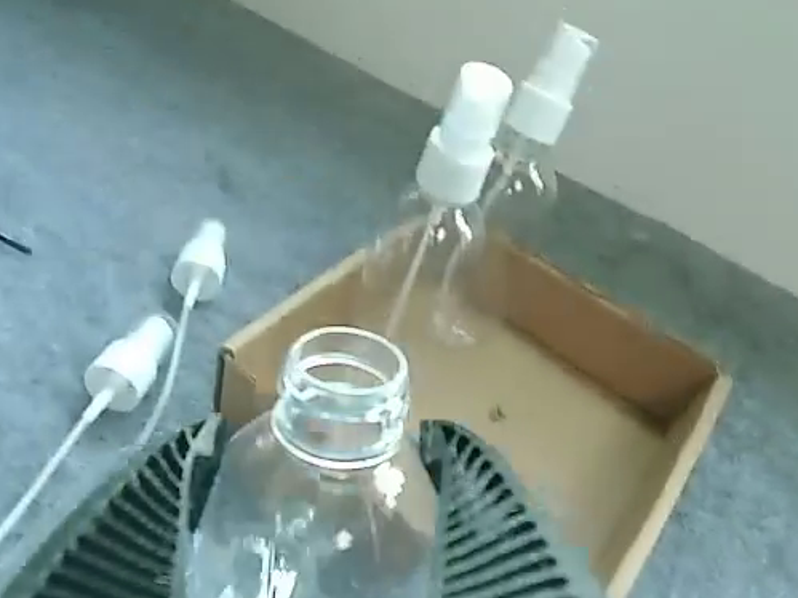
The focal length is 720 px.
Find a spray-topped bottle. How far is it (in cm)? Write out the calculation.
Location: (518, 195)
Edge pixels: (508, 236), (567, 25)
Apparent span = sqrt((567 - 508)^2 + (236 - 25)^2) = 219 px
Actual span ≈ 8.4 cm
Depth = focal length * actual span / apparent span = 720 * 8.4 / 219 = 27.6 cm
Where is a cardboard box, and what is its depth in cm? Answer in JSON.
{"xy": [597, 403], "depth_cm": 33.2}
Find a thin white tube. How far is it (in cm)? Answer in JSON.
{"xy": [103, 398], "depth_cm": 26.9}
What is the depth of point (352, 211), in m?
0.408
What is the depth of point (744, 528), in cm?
29.8
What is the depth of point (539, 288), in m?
0.341
